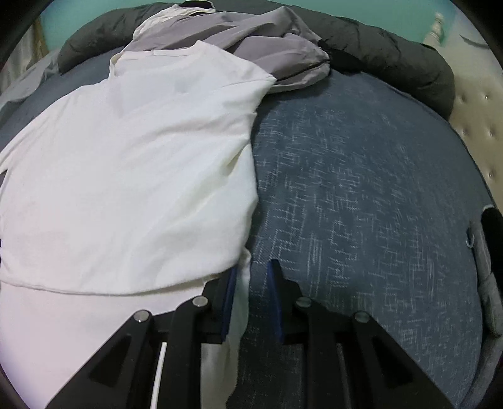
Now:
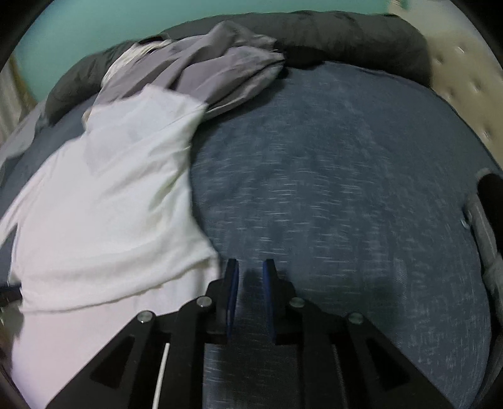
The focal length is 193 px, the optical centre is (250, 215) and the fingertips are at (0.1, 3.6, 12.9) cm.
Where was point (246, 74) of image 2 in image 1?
[308, 62]
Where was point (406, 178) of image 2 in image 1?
[431, 195]
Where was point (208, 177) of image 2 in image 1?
[278, 150]
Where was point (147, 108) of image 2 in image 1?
[200, 63]
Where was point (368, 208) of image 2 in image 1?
[409, 211]
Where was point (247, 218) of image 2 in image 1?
[322, 199]
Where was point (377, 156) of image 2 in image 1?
[411, 170]
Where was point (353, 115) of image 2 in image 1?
[390, 128]
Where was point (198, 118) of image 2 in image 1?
[267, 87]
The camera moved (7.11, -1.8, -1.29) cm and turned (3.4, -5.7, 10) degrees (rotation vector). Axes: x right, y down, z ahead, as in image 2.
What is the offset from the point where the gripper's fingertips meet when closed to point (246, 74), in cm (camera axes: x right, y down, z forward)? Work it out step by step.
In image 1: (308, 62)
Lens distortion: too large to triangulate
Depth ~ 23.0 cm
Right of the camera ~ -0.6 cm
Down from the camera ~ -20.8 cm
Offset = (right, down, depth) - fingertips = (-0.6, -20.8, 23.0) - (0.1, 3.6, 12.9) = (-0.7, -24.4, 10.1) cm
Between the fingers? no
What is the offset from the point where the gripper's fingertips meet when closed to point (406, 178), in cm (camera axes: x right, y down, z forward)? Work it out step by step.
In image 1: (431, 195)
Lens distortion: too large to triangulate
Depth ~ 15.8 cm
Right of the camera ~ 17.2 cm
Down from the camera ~ -4.0 cm
Offset = (right, down, depth) - fingertips = (17.2, -4.0, 15.8) - (0.1, 3.6, 12.9) = (17.1, -7.6, 2.9) cm
Between the fingers? no
